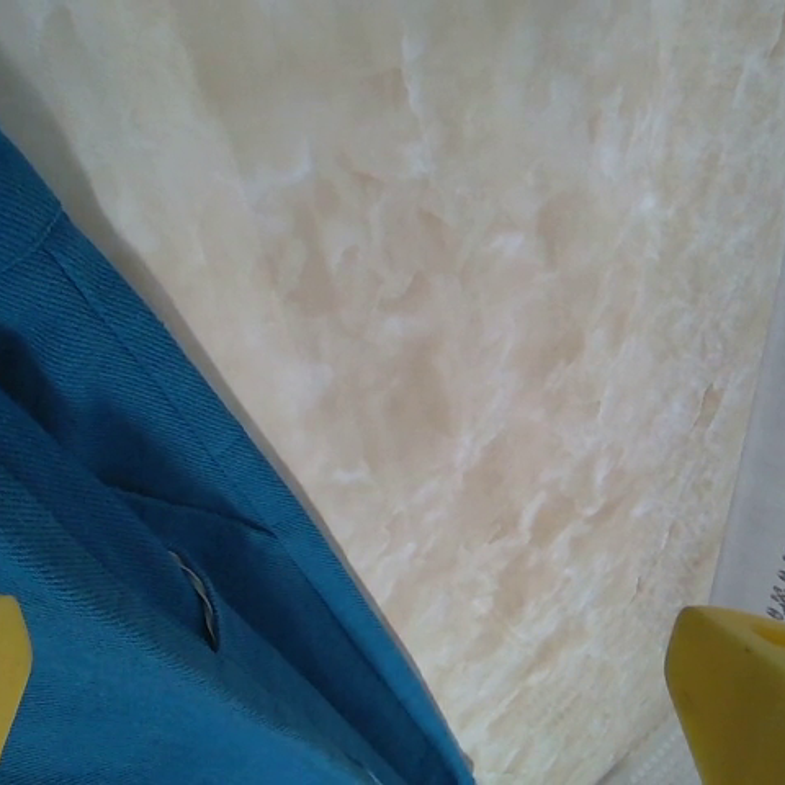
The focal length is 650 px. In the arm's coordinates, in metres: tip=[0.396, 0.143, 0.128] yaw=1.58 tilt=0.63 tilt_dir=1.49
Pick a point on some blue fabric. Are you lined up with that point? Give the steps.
Blue fabric: at (33, 448)
Where the gripper would land, going straight down: (113, 370)
Offset right in the image ≈ -0.025 m
Offset up in the image ≈ -0.005 m
Image right, in the arm's axes = (cos(yaw), sin(yaw)) = (cos(1.58), sin(1.58)) = (-0.009, 1.000)
Image up, in the arm's axes = (-sin(yaw), cos(yaw)) = (-1.000, -0.009)
Move = offset right × image right + offset up × image up = -0.025 × (-0.009, 1.000) + (-0.005) × (-1.000, -0.009) = (0.005, -0.025) m
Target = tip + move = (0.396, 0.143) + (0.005, -0.025) = (0.401, 0.118) m
Distance to move = √(0.005² + (-0.025)²) = 0.025 m
Lined up (within 0.02 m)? 0.025 ≥ 0.02, so no
